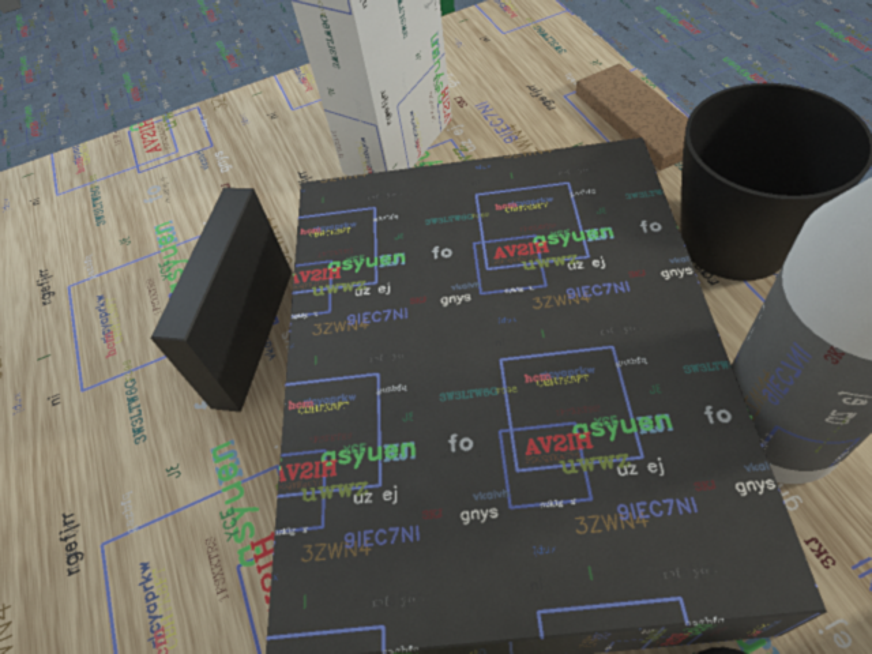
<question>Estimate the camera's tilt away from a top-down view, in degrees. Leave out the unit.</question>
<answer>35</answer>
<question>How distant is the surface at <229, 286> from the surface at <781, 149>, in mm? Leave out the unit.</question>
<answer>297</answer>
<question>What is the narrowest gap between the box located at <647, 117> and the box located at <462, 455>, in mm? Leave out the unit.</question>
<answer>31</answer>
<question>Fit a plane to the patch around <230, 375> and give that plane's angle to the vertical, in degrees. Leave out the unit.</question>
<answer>0</answer>
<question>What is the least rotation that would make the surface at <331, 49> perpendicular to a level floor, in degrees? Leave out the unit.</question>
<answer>0</answer>
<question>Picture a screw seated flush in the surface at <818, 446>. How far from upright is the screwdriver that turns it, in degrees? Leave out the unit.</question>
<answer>90</answer>
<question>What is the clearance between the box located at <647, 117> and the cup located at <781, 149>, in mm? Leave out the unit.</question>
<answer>35</answer>
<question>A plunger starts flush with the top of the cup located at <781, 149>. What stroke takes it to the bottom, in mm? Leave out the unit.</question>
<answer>67</answer>
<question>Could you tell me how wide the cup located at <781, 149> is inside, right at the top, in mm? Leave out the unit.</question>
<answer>79</answer>
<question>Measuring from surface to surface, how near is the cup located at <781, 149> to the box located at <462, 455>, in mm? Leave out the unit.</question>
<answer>11</answer>
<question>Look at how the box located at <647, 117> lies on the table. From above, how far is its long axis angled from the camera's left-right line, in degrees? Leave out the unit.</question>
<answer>63</answer>
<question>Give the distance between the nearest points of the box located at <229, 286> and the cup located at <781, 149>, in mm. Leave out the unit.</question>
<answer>215</answer>
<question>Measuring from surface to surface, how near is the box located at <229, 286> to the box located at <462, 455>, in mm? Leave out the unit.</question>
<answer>17</answer>
